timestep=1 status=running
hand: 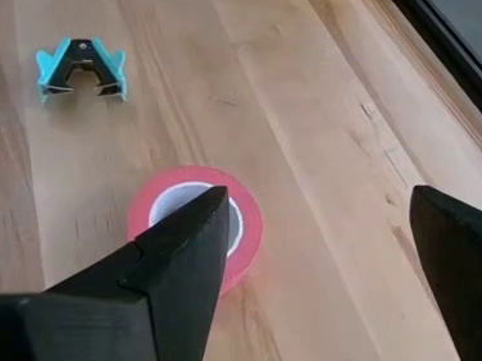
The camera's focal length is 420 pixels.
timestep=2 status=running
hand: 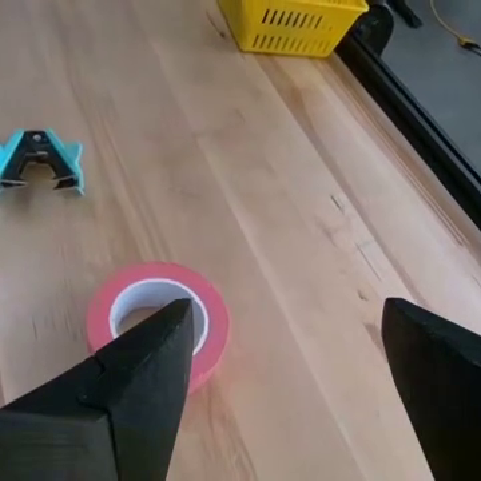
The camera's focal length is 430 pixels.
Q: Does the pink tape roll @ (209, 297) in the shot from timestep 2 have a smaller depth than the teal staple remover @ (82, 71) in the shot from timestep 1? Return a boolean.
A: True
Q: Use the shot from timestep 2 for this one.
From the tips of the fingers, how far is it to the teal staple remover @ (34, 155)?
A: Approximately 192 millimetres.
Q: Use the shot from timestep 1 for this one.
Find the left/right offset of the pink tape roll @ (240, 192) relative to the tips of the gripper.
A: 35 millimetres to the left.
